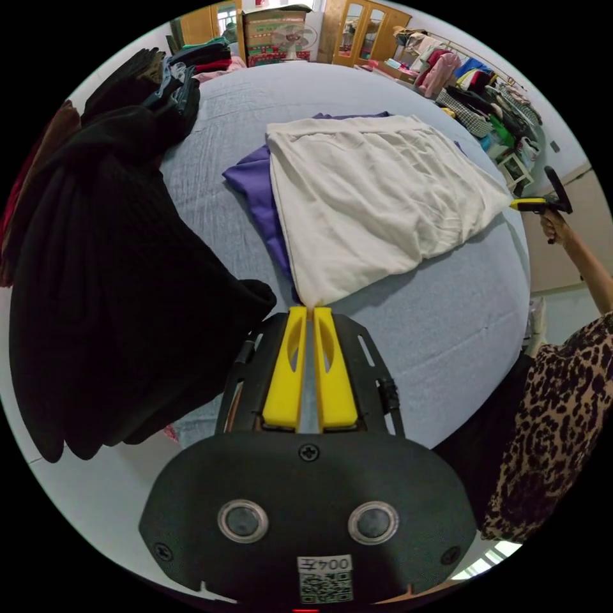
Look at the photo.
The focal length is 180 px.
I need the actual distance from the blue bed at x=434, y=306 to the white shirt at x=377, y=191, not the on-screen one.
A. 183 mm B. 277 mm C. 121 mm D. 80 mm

A.

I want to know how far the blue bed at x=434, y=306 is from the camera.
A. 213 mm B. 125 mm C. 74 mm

A.

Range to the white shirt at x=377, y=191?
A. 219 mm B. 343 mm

A.

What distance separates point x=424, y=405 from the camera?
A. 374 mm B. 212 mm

B.

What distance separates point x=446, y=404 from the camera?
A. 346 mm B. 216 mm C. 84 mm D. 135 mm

B.

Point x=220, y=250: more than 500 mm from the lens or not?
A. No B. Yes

A.

